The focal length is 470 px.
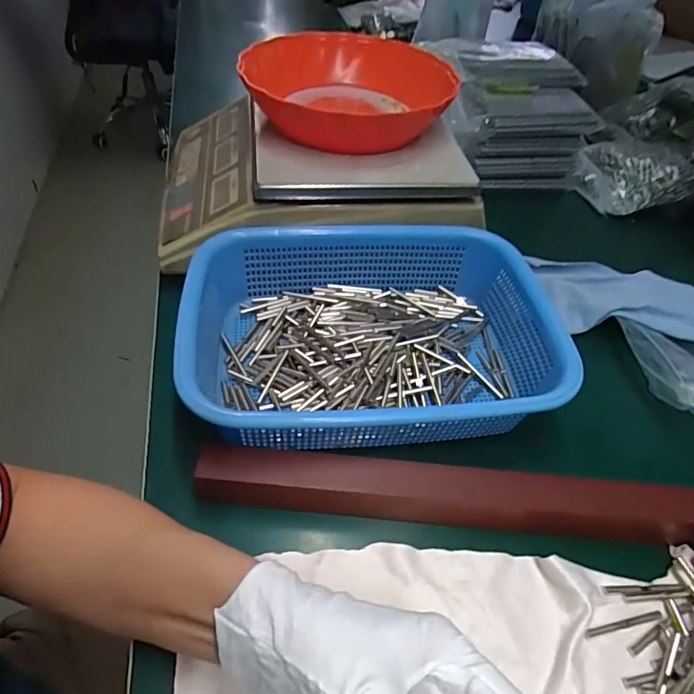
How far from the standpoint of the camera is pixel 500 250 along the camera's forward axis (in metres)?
0.423

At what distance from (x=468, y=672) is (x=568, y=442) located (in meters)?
0.347

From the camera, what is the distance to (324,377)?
14.78 inches

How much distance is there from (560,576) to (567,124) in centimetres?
52.1

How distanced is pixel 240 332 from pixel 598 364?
1.142ft

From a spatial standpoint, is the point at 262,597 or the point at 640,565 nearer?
the point at 262,597

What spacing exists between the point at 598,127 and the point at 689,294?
0.243m

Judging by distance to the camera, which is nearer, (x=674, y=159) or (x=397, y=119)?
(x=397, y=119)

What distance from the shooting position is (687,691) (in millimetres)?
259

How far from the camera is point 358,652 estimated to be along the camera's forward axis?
0.184 m

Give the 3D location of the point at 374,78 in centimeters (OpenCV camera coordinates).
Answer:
(3.1, -30.5, 53.0)

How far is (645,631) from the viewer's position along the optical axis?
286 millimetres

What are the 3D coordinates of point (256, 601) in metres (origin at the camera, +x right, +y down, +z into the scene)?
(-0.041, 0.115, 0.210)

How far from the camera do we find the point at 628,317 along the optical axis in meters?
0.432

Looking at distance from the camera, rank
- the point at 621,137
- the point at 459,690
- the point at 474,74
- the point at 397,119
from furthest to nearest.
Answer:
the point at 621,137 > the point at 474,74 > the point at 397,119 > the point at 459,690

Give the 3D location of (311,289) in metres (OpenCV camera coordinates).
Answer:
(-0.035, -0.056, 0.455)

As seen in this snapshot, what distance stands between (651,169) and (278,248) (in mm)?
502

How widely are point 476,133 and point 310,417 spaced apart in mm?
443

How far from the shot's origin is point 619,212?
1.920 ft

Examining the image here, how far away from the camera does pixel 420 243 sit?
0.437m

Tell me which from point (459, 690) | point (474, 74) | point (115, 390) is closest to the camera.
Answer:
point (459, 690)

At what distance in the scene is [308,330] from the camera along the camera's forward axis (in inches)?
16.39

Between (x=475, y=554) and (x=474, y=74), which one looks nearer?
(x=475, y=554)
